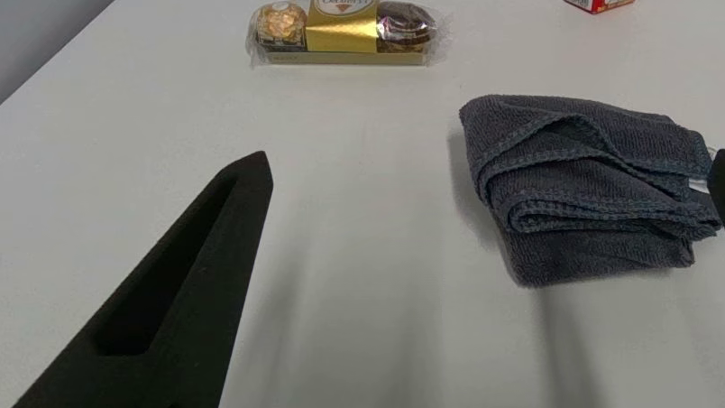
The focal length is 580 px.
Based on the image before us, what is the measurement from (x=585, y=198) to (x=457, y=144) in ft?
0.34

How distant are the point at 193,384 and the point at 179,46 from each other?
361 mm

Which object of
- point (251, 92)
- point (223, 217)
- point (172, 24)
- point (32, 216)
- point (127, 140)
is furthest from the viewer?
point (172, 24)

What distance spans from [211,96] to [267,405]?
0.21 metres

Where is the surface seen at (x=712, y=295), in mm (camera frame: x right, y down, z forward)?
(143, 38, 219)

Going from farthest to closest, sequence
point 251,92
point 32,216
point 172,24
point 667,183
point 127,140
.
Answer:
1. point 172,24
2. point 251,92
3. point 127,140
4. point 32,216
5. point 667,183

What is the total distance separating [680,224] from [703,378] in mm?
59

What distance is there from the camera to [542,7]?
1.402ft

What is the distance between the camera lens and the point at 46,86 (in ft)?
1.25

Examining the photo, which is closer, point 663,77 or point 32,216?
point 32,216

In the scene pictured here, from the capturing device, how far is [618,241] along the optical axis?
223mm

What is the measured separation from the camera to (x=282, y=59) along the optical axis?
383 mm

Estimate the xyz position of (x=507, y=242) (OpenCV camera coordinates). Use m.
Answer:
(0.061, 0.016, 0.238)

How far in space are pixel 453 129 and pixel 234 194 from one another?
0.22 meters

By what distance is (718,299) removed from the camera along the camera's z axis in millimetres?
217

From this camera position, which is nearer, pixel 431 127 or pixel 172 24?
pixel 431 127

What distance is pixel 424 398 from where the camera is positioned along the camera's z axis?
0.20 metres

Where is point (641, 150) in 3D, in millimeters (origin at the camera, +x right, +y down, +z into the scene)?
(116, -22, 228)

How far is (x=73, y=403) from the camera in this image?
7.3 centimetres

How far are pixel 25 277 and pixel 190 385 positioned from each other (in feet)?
0.69

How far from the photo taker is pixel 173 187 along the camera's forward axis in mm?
300

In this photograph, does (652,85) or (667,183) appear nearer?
(667,183)

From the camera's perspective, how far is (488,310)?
0.23 metres
